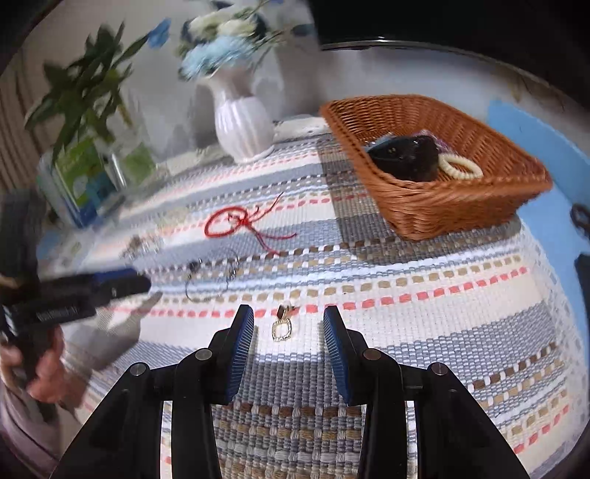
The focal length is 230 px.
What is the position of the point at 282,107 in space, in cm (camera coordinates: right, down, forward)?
(-1.8, -31.0, 41.5)

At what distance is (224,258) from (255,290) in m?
0.055

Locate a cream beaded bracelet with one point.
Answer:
(461,168)

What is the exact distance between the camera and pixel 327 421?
0.098 m

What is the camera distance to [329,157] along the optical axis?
29.9 centimetres

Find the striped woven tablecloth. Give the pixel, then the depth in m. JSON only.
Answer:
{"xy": [424, 332], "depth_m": 0.117}

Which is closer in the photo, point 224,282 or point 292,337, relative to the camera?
point 292,337

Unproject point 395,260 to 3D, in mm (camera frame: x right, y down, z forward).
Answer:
(79, 6, 159)

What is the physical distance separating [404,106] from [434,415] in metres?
0.400

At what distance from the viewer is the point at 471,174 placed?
16.5 cm

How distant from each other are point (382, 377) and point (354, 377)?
10 millimetres

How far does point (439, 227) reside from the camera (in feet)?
0.463

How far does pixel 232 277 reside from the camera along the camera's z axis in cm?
19.2

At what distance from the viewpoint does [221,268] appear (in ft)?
0.666

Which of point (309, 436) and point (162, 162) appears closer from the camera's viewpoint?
point (309, 436)

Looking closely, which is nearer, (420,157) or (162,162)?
(420,157)

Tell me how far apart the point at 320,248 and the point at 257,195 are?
129 mm

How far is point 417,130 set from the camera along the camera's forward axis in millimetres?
286

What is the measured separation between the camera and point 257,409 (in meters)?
0.112
